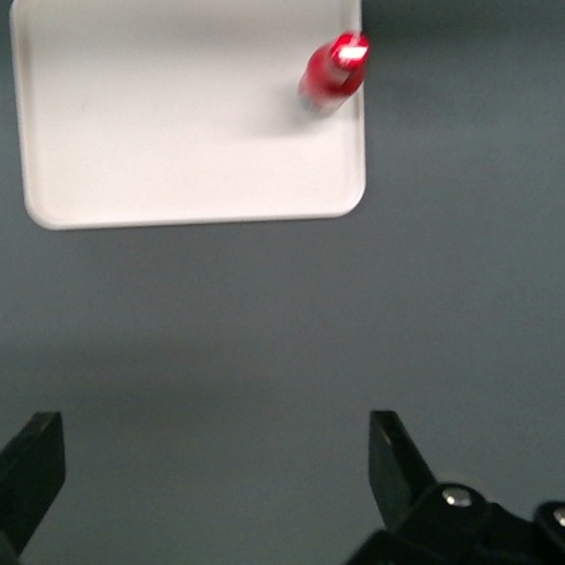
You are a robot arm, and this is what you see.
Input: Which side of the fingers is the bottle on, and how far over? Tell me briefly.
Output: Best guess: 8.9cm to the right.
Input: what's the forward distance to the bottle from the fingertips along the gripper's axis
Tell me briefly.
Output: The bottle is 32.7cm ahead.
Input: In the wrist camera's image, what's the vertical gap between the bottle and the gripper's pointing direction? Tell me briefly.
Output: 16.5cm up.
